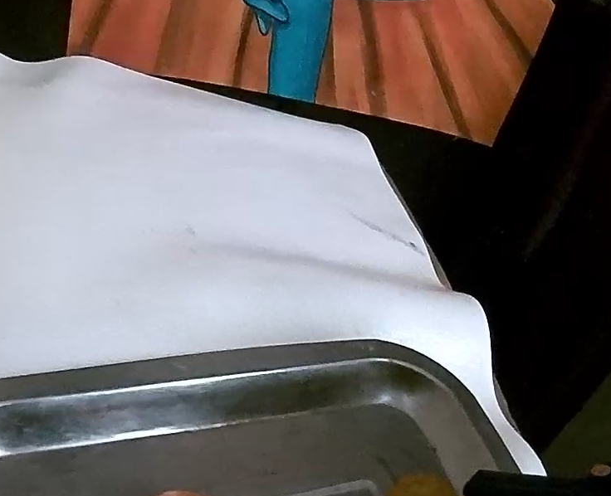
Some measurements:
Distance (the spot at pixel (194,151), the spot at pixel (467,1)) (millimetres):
530
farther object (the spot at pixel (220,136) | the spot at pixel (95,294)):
spot at pixel (220,136)
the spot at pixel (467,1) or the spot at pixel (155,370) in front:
spot at pixel (155,370)
